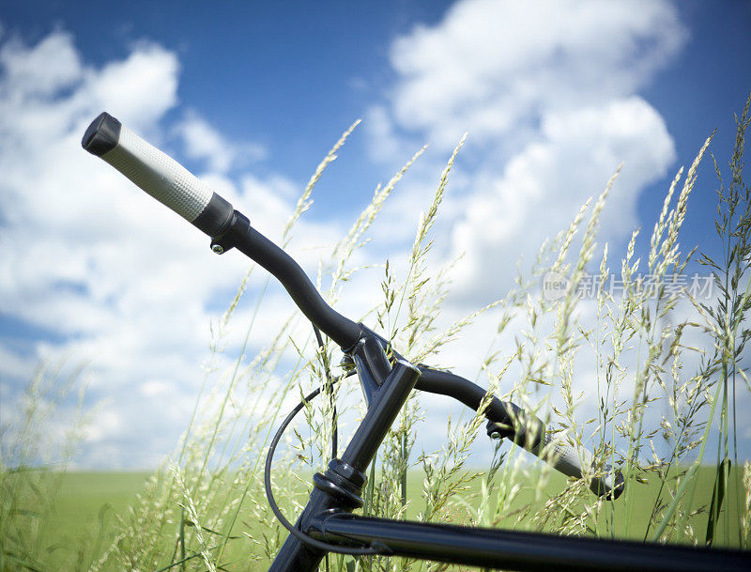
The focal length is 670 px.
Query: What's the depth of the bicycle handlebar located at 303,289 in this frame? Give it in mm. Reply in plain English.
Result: The bicycle handlebar located at 303,289 appears at a camera distance of 587 millimeters.
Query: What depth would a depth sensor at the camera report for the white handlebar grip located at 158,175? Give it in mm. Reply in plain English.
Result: From the lens, the white handlebar grip located at 158,175 is about 532 millimeters away.
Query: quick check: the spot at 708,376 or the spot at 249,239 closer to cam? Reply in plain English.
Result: Between the spot at 708,376 and the spot at 249,239, the one closer to the camera is the spot at 249,239.
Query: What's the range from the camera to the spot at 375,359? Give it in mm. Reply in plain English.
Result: From the lens, the spot at 375,359 is about 596 millimeters away.
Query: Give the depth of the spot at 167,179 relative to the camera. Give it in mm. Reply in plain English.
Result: In camera coordinates, the spot at 167,179 has a depth of 535 millimeters.
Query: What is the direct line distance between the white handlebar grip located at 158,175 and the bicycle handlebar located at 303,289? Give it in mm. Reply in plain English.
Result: From the white handlebar grip located at 158,175 to the bicycle handlebar located at 303,289 it is 154 millimeters.
